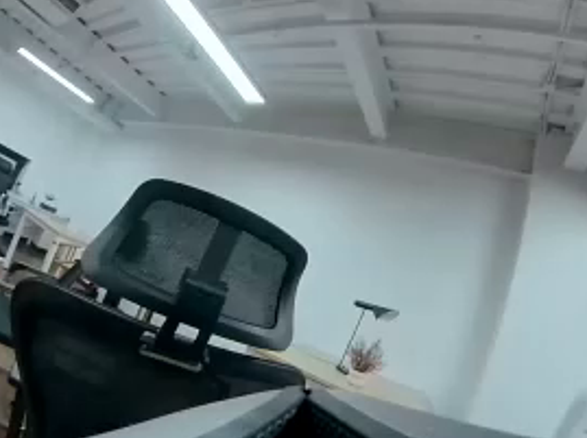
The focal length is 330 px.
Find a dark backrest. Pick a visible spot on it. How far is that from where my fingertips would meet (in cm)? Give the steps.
Where the fingertips would meet: at (320, 386), depth ≈ 11.0 cm
Dark backrest: at (175, 234), depth ≈ 44.5 cm
Forward = object depth − fingertip depth = 44.5 − 11.0 = 33.5 cm
Right of the fingertips ≈ -17.9 cm
Down from the fingertips ≈ -5.5 cm
Straight-line distance = √(forward² + right² + down²) = √(33.5² + (-17.9)² + (-5.5)²) = 38.4 cm
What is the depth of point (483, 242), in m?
2.343
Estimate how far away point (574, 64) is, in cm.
155.5
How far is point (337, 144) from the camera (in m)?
3.006
